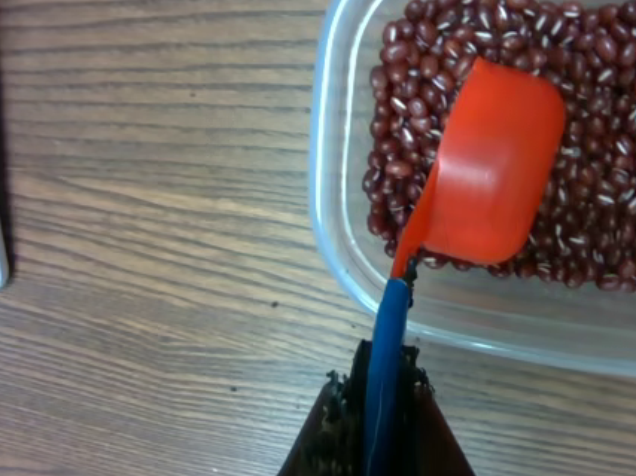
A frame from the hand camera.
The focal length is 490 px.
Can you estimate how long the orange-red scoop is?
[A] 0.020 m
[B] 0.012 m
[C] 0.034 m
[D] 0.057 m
D
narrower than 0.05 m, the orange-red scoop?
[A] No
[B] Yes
B
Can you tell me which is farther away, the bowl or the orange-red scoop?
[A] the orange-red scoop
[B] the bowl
B
